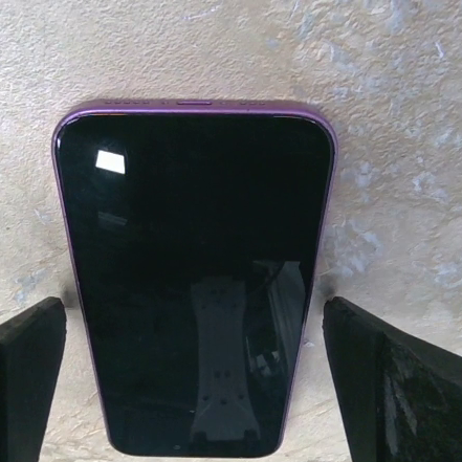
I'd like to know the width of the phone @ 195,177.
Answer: 0.07 meters
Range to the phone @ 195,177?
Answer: 0.12 meters
